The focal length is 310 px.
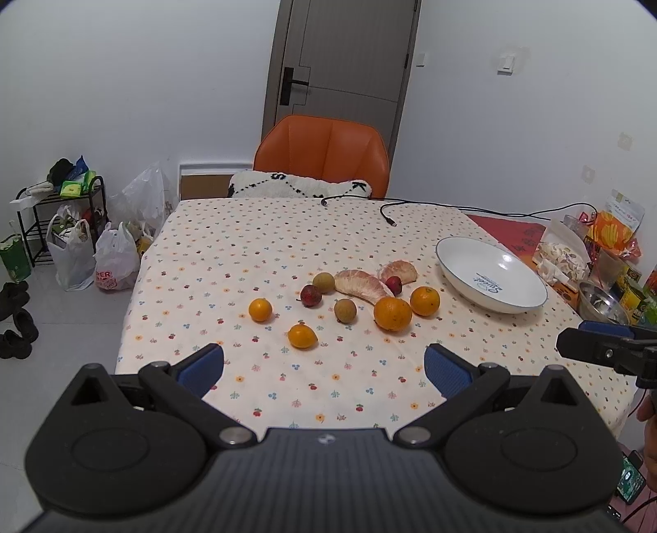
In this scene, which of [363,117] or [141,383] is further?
[363,117]

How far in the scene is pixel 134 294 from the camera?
0.333 metres

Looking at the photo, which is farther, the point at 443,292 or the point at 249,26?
the point at 249,26

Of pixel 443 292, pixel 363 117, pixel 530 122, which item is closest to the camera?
pixel 443 292

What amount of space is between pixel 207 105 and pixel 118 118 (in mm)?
555

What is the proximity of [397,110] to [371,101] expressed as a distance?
0.662 feet

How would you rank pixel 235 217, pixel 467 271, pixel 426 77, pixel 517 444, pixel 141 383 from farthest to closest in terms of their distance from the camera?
1. pixel 426 77
2. pixel 235 217
3. pixel 467 271
4. pixel 141 383
5. pixel 517 444

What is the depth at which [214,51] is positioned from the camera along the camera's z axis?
4.242ft

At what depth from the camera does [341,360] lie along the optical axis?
0.300 meters

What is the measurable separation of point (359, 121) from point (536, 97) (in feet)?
3.765

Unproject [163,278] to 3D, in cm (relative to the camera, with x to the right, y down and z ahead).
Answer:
(-21.4, 0.6, 36.2)

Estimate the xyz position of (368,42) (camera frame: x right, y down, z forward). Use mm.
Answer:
(256, -1436, 1482)

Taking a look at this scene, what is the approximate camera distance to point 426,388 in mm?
281

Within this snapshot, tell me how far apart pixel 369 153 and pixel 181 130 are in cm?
117.7

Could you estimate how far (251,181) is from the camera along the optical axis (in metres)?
0.964

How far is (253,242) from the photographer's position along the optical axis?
0.476 metres

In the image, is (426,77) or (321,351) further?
(426,77)

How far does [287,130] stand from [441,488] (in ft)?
3.742

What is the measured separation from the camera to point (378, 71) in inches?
63.44

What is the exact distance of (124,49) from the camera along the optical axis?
1076 mm

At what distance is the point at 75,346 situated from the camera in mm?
1003

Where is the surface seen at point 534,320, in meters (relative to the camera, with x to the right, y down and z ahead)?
(0.332, 0.074, 0.405)

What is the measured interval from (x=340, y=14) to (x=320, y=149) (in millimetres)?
1128
